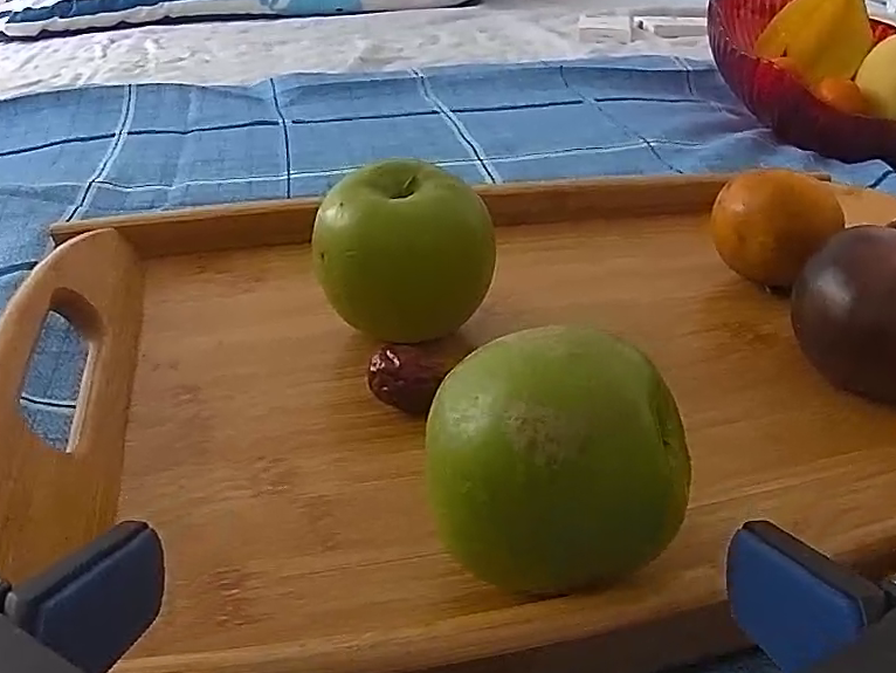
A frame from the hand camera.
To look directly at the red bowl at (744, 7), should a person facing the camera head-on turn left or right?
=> Left
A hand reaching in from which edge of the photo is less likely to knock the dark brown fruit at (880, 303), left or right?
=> Left
